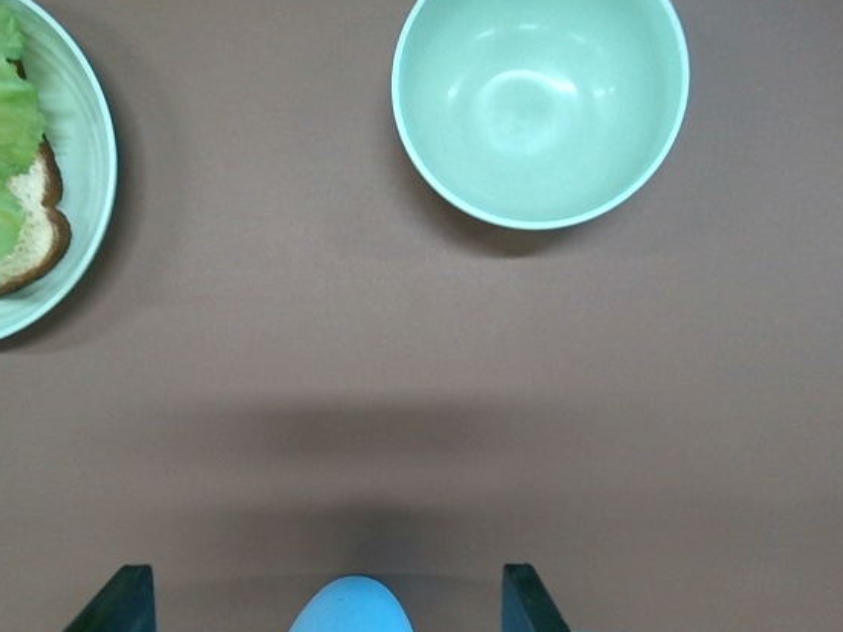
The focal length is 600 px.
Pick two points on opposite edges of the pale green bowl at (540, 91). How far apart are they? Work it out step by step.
True span ≈ 13.3 cm
Edge pixels: (393, 104), (686, 104)
Span in pixels = 686 - 393 = 293 px
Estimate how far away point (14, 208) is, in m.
0.31
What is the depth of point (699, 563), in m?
0.33
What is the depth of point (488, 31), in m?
0.30
